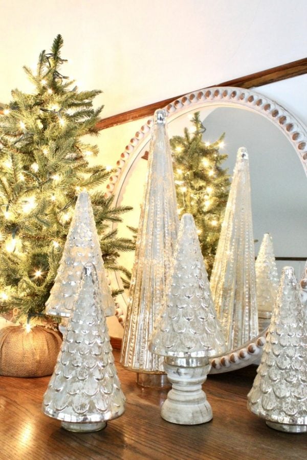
**In this picture, how far from the camera is the glass tree base at (83, 427)?**
Relative to the camera, the glass tree base at (83, 427) sits at a depth of 106 centimeters.

**Bigger object, the white wooden candle holder or the glass tree base at (83, 427)? answer pls**
Size-wise, of the white wooden candle holder and the glass tree base at (83, 427), the bigger one is the white wooden candle holder.

**What is the distance between the camera and the mercury glass tree at (151, 257)?**
The image puts the mercury glass tree at (151, 257) at a depth of 133 centimeters.

**Sanity check: how long is the mercury glass tree at (151, 257) really?**
From one end to the other, the mercury glass tree at (151, 257) is roughly 50 centimeters.

